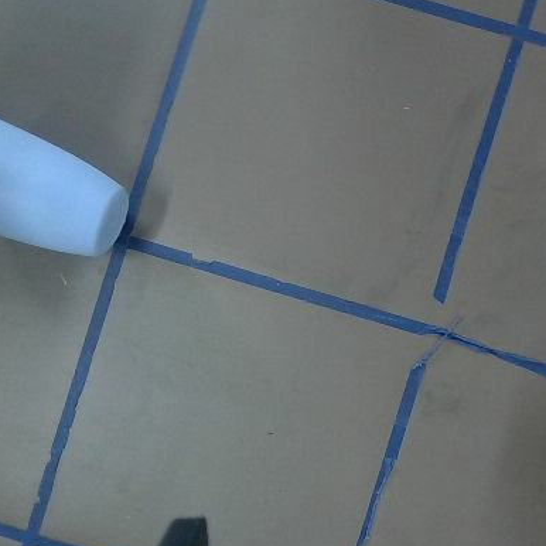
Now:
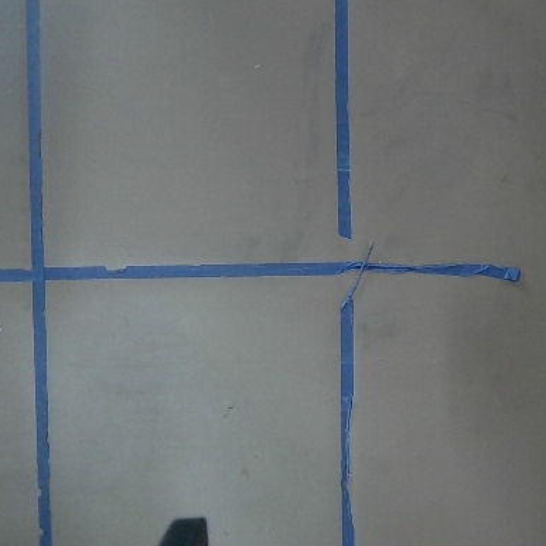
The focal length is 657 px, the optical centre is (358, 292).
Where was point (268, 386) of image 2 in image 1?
[314, 424]
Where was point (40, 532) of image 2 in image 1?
[36, 500]
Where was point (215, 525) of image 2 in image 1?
[217, 545]
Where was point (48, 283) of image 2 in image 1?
[129, 252]
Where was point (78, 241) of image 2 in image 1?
[173, 220]
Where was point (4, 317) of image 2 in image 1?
[74, 272]
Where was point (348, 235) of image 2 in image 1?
[442, 299]
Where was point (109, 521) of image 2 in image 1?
[111, 509]
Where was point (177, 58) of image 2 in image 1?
[329, 75]
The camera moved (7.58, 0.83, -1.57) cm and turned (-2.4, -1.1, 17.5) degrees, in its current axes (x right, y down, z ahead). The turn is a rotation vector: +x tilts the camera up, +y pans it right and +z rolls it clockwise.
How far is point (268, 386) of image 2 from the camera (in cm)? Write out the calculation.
Match in image 1: (314, 424)
Lens distortion: small
Without the rotation = (314, 424) rotated by (2.4, 1.1, -17.5) degrees = (364, 401)
Shift in x = 364 - 268 = 96 px
Pixels from centre = 364 - 358 = 6 px
Depth = (focal length * move right - pixels from centre * move ahead) / shift = (657 * 7.58 - 6 * (-1.57)) / 96 = (4980.06 - (-9.42)) / 96 = 4989.48 / 96 = 52.0 cm
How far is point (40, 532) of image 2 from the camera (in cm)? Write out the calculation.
Match in image 1: (36, 500)
Lens distortion: small
Without the rotation = (36, 500) rotated by (2.4, 1.1, -17.5) degrees = (127, 552)
Shift in x = 127 - 40 = 87 px
Pixels from centre = 127 - 358 = -231 px
Depth = (focal length * move right - pixels from centre * move ahead) / shift = (657 * 7.58 - (-231) * (-1.57)) / 87 = (4980.06 - 362.67) / 87 = 4617.39 / 87 = 53.1 cm
